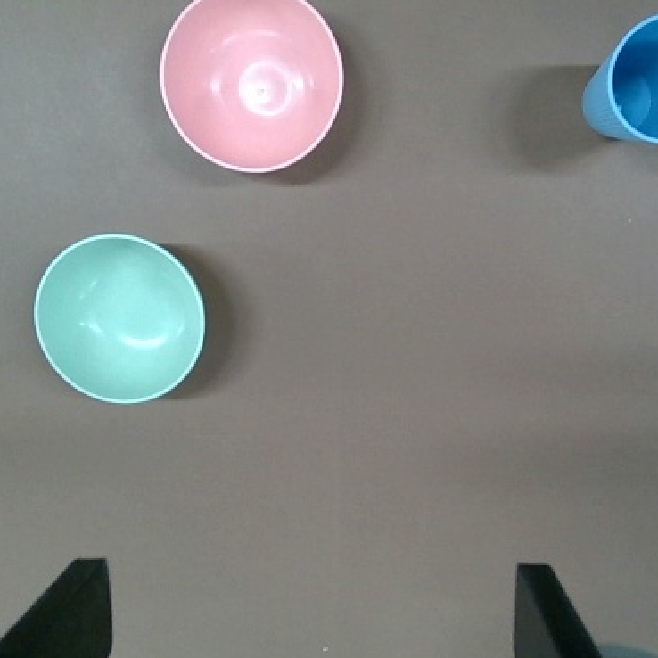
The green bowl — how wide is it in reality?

I'd put it at 13.5 centimetres.

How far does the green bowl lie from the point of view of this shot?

Roughly 58.4 centimetres from the viewpoint.

